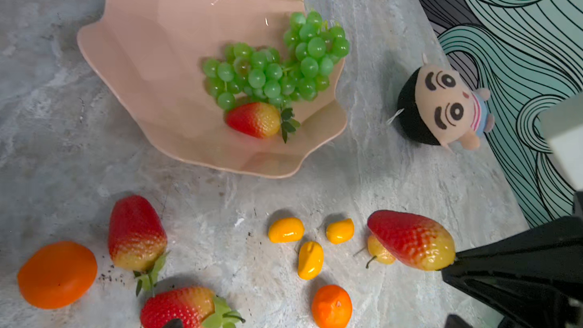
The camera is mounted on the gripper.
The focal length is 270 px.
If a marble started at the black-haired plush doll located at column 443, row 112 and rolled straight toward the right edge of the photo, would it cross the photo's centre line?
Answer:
no
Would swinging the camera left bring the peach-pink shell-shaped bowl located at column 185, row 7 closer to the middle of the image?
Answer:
yes
